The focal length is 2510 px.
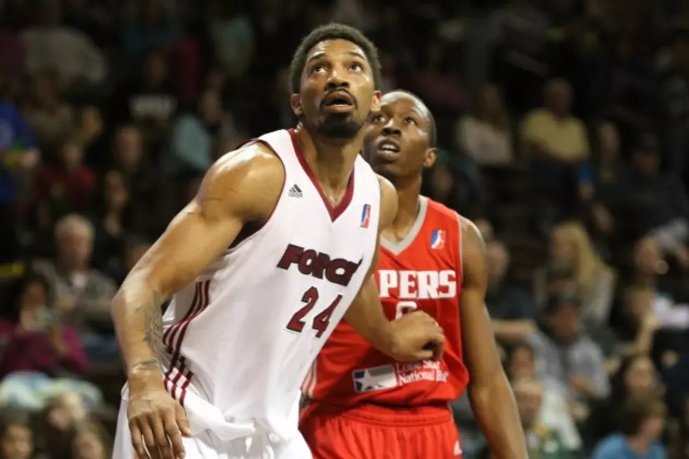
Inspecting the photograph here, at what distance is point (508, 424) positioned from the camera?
387 inches

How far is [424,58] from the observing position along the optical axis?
24953mm

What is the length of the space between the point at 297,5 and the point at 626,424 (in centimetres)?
942

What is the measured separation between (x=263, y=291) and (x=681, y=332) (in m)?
11.7

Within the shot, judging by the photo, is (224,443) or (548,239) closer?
(224,443)

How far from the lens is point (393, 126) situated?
9922 mm

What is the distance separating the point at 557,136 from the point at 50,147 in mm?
6019

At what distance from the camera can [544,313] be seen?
59.3 feet

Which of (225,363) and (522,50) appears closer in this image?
(225,363)

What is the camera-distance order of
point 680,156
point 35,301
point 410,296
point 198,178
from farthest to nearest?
point 680,156 → point 198,178 → point 35,301 → point 410,296

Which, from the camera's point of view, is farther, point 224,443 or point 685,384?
point 685,384

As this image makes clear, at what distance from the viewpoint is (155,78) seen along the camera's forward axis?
20984 mm

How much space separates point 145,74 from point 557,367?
5094 millimetres

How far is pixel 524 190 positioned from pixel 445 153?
1565 millimetres

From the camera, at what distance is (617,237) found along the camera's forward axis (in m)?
23.1

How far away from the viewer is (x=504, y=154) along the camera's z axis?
23734mm

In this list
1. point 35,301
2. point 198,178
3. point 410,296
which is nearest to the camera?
point 410,296

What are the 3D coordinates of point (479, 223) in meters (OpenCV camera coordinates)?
(1.05, -0.04, 19.47)

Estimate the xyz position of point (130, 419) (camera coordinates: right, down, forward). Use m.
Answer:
(-0.57, 0.50, 6.63)

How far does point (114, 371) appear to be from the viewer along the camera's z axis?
16281mm

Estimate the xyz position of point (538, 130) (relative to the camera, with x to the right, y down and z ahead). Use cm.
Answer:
(185, -94, 2394)

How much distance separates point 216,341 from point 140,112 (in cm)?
1321

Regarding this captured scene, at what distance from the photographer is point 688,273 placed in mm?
21453
